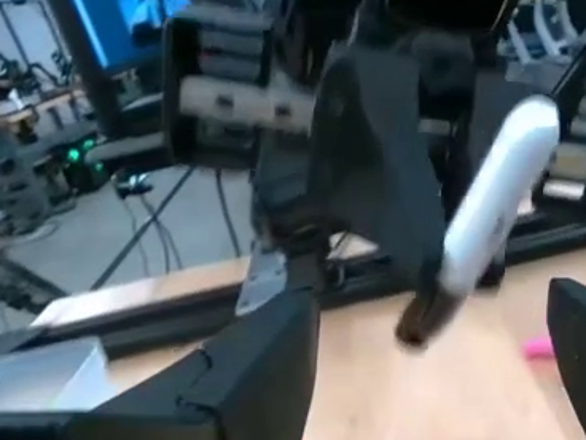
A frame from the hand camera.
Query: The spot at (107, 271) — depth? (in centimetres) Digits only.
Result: 316.6
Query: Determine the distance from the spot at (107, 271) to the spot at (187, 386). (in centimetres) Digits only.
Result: 327.5
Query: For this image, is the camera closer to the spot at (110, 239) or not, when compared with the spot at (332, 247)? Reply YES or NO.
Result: NO
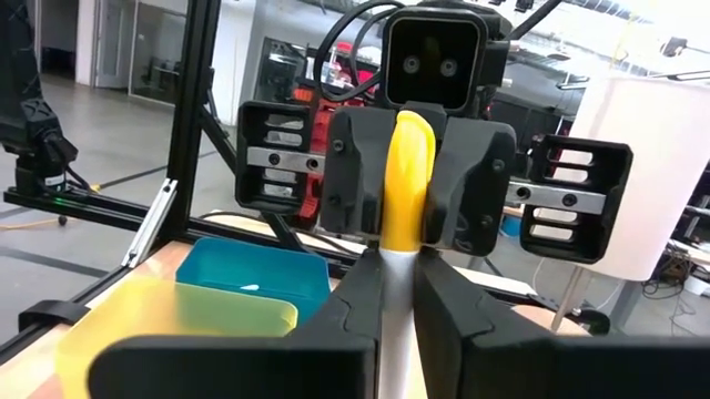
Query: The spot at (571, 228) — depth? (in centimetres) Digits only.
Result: 17.1
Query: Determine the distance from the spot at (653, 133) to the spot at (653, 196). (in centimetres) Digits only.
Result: 7.7
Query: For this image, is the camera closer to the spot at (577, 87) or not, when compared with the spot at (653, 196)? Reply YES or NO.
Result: NO
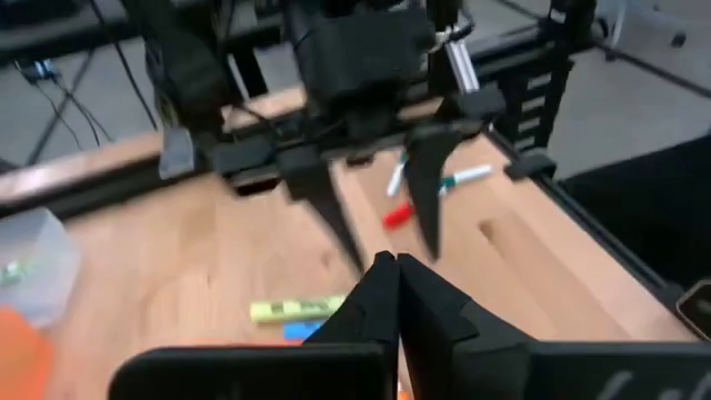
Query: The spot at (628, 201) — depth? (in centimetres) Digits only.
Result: 60.8
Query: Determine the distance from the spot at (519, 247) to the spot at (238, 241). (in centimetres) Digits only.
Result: 31.2
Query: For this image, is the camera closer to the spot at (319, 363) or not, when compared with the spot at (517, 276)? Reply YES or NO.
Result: YES
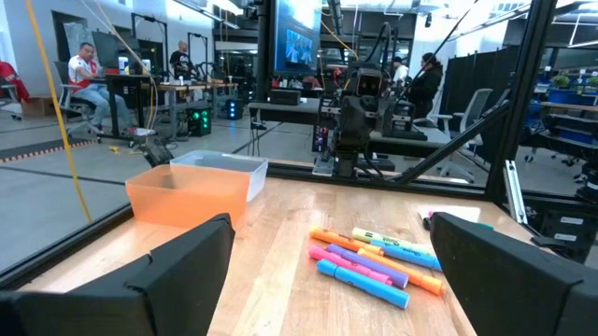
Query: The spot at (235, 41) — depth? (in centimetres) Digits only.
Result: 516.3
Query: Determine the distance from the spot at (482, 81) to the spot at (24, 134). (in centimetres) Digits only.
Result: 606.7
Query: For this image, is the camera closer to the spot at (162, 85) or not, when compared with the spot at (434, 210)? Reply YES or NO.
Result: NO
